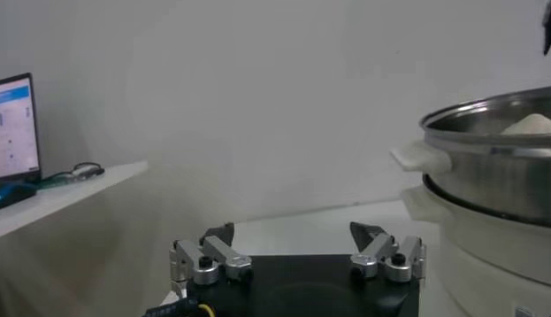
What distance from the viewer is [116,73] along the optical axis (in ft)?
2.303

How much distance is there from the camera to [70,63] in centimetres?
71.3

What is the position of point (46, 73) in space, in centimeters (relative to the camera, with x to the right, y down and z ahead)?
(-57.5, -21.4, 72.7)

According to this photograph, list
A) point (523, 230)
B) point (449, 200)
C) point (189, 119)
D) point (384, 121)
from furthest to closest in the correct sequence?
point (189, 119)
point (384, 121)
point (449, 200)
point (523, 230)

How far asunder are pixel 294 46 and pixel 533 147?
50.6cm

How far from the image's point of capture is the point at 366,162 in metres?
0.667

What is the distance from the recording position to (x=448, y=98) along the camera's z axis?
611 mm

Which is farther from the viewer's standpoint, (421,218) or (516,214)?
(421,218)

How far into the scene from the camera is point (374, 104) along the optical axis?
0.636 metres

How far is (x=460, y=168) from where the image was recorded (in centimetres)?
27.3

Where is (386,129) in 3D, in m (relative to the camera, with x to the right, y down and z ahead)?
(0.248, -0.064, 0.645)

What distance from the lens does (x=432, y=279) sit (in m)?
0.395

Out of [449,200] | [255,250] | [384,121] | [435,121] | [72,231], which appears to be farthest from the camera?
[72,231]

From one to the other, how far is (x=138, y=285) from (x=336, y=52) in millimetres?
817

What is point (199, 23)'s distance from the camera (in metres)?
0.650

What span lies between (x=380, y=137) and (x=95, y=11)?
28.36 inches

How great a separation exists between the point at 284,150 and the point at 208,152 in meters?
0.187

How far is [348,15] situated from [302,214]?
45.3cm

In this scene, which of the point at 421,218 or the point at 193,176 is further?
the point at 193,176

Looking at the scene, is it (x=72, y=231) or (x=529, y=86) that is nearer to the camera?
(x=529, y=86)

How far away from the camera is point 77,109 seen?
0.736m

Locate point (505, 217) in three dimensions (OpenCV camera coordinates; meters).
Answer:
(0.193, 0.049, 0.240)

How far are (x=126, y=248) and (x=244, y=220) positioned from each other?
357mm
